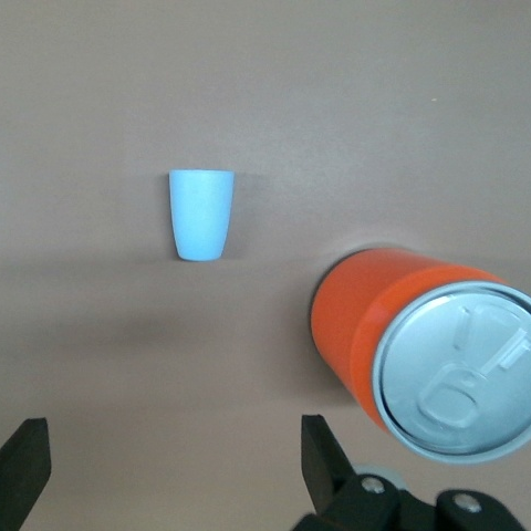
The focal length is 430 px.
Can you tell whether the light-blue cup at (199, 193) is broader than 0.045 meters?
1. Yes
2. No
1. Yes
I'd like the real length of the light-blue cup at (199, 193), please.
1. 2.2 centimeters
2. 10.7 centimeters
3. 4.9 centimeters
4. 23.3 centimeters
2. 10.7 centimeters
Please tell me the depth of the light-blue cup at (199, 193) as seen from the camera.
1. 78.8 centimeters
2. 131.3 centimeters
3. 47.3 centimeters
3. 47.3 centimeters
